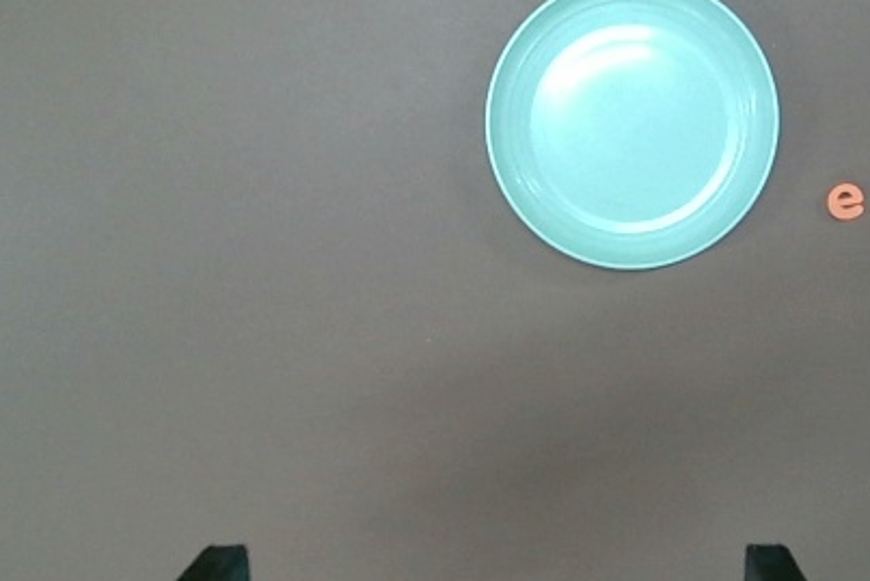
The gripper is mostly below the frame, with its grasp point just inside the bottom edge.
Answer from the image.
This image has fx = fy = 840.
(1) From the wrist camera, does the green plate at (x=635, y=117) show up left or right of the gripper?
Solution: right
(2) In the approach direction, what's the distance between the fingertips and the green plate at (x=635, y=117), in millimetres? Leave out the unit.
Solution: 429
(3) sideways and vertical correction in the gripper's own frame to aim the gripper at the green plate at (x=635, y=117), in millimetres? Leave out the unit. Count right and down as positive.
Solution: 67, -115
